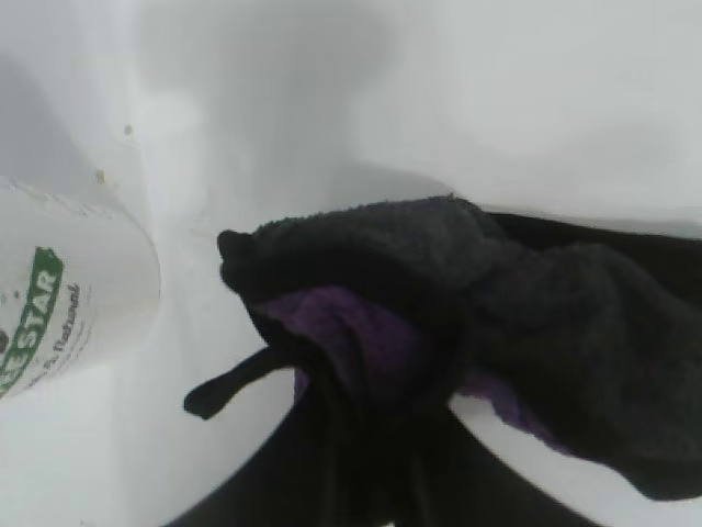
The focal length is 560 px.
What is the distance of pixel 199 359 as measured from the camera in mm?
195

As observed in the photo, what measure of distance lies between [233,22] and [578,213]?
134mm

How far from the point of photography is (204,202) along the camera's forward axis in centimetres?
19.9

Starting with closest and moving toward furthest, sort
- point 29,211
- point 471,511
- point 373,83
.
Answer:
point 471,511
point 29,211
point 373,83

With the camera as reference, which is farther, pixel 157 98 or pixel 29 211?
pixel 157 98

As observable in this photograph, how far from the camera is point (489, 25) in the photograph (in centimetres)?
17.3

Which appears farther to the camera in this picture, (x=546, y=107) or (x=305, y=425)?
(x=546, y=107)

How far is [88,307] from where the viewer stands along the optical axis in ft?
0.538

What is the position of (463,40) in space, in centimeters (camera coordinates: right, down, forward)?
(3.4, -6.5, 17.6)

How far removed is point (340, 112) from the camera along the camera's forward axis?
0.611 feet

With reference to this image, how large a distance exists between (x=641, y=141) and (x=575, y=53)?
32mm

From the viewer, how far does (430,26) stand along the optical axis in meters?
0.179

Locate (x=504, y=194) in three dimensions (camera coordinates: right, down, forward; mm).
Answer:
(44, -17, 168)

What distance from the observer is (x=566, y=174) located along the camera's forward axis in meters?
0.163

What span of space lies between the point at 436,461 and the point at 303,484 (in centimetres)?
1.9

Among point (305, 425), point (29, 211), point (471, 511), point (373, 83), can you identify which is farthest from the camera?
point (373, 83)

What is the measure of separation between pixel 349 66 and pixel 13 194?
10.7 centimetres

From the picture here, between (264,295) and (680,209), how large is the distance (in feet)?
0.381

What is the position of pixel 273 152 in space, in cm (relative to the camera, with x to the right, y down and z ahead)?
(-2.8, -3.4, 19.2)

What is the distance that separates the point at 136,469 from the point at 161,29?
0.159m

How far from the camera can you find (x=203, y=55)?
0.670 feet

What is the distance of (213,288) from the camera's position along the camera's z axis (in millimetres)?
195

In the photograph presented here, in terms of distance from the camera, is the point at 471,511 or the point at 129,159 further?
the point at 129,159
